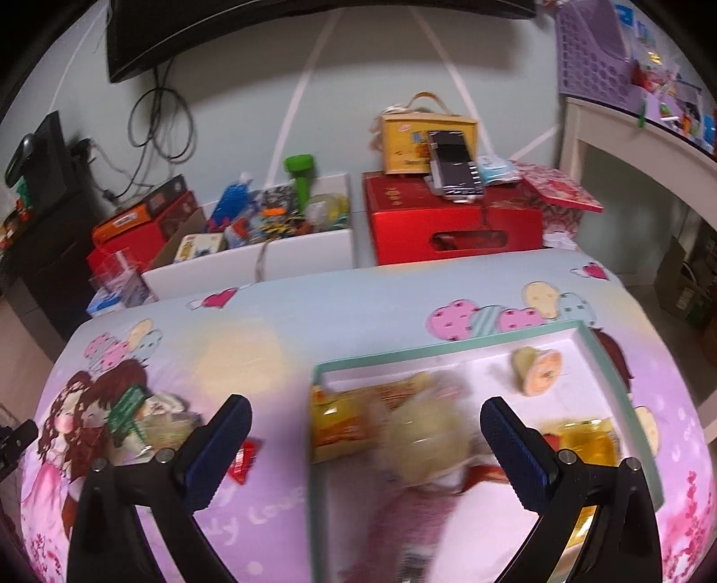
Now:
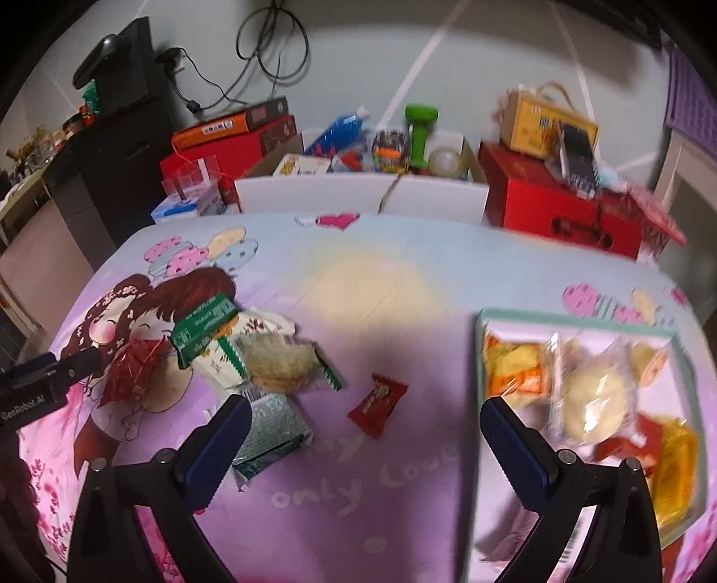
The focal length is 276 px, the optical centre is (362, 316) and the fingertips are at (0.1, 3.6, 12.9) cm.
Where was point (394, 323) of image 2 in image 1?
[255, 387]
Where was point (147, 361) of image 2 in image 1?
[94, 444]
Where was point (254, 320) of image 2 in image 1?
[156, 404]
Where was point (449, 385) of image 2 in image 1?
[298, 436]
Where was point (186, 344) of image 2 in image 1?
[116, 428]
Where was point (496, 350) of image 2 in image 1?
[321, 404]
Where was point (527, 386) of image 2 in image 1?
[348, 434]
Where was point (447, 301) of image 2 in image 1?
[301, 358]
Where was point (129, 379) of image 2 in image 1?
[84, 459]
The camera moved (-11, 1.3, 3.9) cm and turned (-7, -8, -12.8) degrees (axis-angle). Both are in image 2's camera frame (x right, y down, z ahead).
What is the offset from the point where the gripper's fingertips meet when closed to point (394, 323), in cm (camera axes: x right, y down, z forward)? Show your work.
In image 1: (255, 387)
Lens distortion: too large to triangulate
Estimated depth ≈ 24.0 cm
Right of the camera = (x - centre x) * depth / focal length = (394 - 362) * 24.0 / 276 = 2.8 cm
Down from the camera = (y - centre y) * depth / focal length = (323 - 316) * 24.0 / 276 = 0.6 cm
From the fingertips = (right, down, depth) - fingertips = (2.8, 0.6, 24.0) - (0.1, 3.6, 12.9) = (2.7, -3.0, 11.1) cm
Between the fingers? no
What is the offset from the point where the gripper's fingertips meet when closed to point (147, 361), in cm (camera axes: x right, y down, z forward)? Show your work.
In image 1: (94, 444)
Lens distortion: too large to triangulate
Estimated depth ≈ 19.0 cm
Right of the camera ≈ -19.4 cm
Down from the camera ≈ 4.1 cm
From the fingertips = (right, down, depth) - fingertips = (-19.4, 4.1, 19.0) - (0.1, 3.6, 12.9) = (-19.5, 0.5, 6.1) cm
Between the fingers? no
